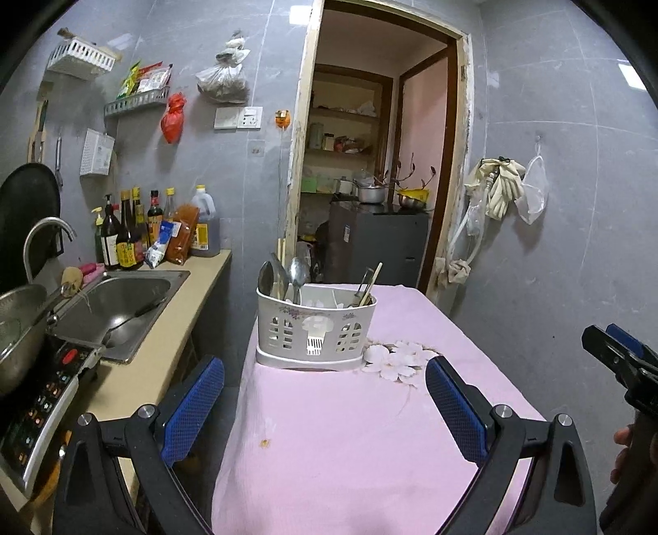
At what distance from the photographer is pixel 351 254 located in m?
1.412

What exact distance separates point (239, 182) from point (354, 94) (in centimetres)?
178.4

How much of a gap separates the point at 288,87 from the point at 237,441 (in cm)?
101.4

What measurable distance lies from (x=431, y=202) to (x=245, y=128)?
116.7cm

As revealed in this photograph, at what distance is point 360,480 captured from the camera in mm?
232

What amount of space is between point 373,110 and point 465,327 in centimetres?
192.3

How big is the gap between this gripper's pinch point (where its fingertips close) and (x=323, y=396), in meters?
0.264

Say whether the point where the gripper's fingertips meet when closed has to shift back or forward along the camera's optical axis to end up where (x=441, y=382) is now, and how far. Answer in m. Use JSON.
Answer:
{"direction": "back", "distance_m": 0.038}

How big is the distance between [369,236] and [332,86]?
1574mm

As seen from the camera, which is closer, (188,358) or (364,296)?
(364,296)

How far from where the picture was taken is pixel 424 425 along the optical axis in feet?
1.024

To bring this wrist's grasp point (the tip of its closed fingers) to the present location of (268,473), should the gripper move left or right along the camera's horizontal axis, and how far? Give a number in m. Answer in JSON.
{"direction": "left", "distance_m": 0.066}

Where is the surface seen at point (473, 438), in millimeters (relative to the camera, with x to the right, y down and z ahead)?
(48, 50, 61)

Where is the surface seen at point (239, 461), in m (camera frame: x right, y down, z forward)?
(-0.104, 0.213, 0.242)

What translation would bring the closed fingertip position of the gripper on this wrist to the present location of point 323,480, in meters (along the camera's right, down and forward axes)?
(-0.002, 0.189, 0.101)

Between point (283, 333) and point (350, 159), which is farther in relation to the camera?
point (350, 159)

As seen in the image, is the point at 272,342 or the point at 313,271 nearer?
the point at 272,342

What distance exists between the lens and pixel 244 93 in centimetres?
64.6

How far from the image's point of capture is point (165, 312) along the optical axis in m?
0.492

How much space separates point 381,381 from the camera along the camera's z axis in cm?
39.7

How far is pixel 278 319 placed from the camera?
36.7cm

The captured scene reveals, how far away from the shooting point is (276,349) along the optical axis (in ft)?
1.282

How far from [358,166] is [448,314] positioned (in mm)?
1577

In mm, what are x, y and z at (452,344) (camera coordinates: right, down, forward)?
(290, 130, 515)

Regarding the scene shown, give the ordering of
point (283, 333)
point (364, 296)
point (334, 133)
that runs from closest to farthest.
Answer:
point (283, 333), point (364, 296), point (334, 133)

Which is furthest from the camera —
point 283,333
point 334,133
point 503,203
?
point 334,133

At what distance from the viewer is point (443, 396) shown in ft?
0.293
